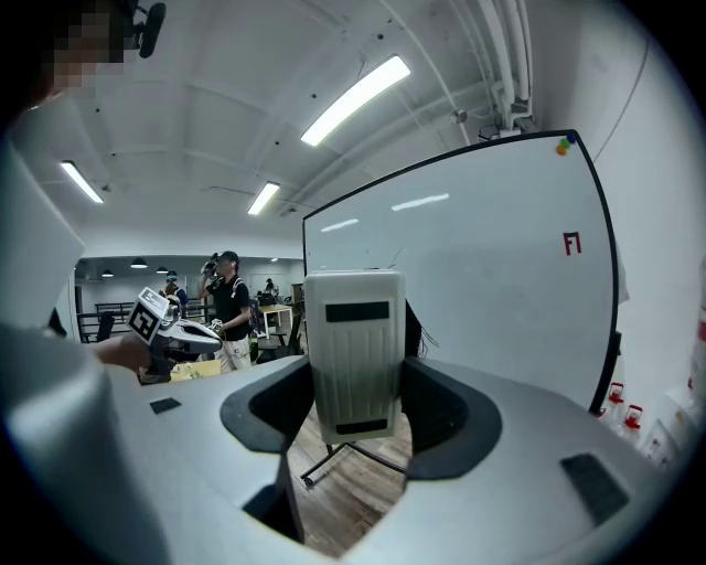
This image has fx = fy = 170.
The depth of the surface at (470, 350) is 0.41 m.
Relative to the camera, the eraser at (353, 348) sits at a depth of 0.08 m.
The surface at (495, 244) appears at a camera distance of 0.37 m.
